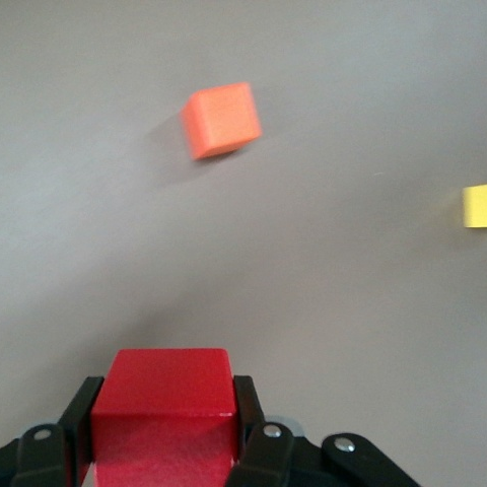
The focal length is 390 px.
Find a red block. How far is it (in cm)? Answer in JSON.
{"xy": [164, 430], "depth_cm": 12.8}
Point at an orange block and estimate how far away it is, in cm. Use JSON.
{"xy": [219, 116], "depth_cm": 34.3}
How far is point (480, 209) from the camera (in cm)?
45.8
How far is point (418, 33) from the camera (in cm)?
44.9
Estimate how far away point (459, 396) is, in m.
0.48
